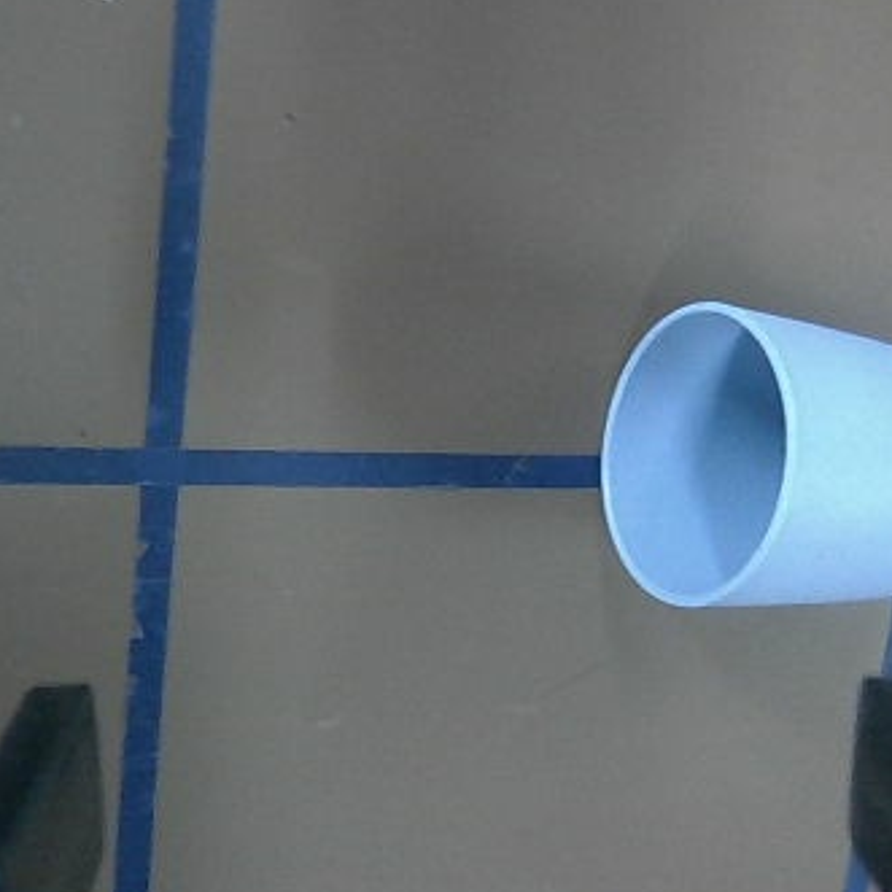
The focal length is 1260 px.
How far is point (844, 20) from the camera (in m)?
0.356
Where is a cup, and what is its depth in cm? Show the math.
Pixel: (796, 427)
Edge pixels: (830, 330), (830, 599)
Size in pixels = 599 - 330 = 269 px
Actual size: about 6.7 cm
Depth = focal length * actual size / size in pixels = 1260 * 6.7 / 269 = 31.4 cm
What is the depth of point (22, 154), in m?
0.301
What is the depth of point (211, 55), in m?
0.309
